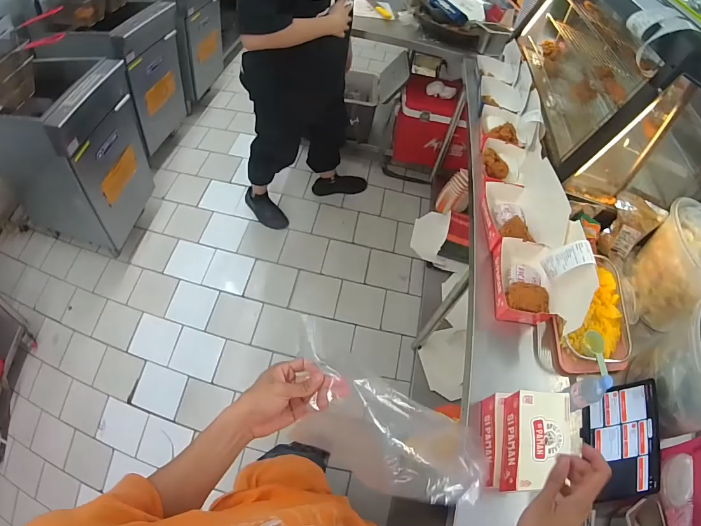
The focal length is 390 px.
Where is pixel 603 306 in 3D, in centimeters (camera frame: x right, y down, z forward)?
(59.9, 11.1, 78.6)

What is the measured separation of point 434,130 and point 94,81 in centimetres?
149.9

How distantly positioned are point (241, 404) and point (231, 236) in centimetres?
149.0

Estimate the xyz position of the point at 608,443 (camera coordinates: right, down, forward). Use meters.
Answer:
(0.531, 0.384, 0.621)

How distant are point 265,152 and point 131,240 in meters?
0.832

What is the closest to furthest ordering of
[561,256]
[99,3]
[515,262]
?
[561,256] < [515,262] < [99,3]

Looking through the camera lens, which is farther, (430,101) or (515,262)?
(430,101)

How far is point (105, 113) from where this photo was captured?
3.800 ft

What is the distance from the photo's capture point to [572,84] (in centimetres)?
111.9

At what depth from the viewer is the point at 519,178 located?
101.1 cm

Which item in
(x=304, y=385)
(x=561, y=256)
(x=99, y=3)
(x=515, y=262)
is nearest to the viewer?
(x=304, y=385)

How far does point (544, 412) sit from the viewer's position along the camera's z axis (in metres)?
0.562

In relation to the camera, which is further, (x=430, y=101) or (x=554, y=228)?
(x=430, y=101)

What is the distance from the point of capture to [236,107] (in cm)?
234.4

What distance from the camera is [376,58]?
2.908m

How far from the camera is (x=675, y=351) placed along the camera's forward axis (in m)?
0.640

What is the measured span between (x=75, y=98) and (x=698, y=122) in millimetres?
1858

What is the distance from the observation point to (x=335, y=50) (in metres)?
1.204

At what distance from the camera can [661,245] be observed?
2.462 feet

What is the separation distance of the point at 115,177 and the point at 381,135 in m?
1.352

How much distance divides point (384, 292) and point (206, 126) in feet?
4.893

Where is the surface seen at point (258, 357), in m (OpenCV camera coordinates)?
(-0.374, 0.387, 1.544)
